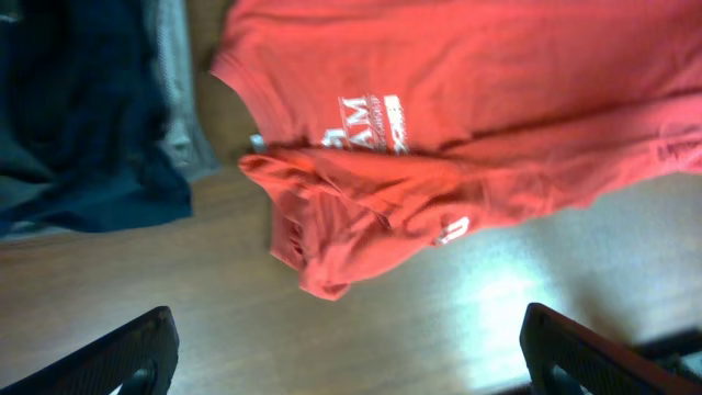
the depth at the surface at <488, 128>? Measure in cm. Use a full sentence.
The surface at <488, 128> sits 40.0 cm from the camera.
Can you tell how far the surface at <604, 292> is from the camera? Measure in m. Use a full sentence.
The surface at <604, 292> is at a depth of 0.463 m.
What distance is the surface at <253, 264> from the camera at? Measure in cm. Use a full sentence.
From the viewpoint of this photo, the surface at <253, 264> is 38.3 cm away.
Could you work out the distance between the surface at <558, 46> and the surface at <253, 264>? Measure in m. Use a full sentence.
Measured point to point, the surface at <558, 46> and the surface at <253, 264> are 0.417 m apart.
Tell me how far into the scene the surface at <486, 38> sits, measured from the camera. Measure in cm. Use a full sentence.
The surface at <486, 38> is at a depth of 38.3 cm.
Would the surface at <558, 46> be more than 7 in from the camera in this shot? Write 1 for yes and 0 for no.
1
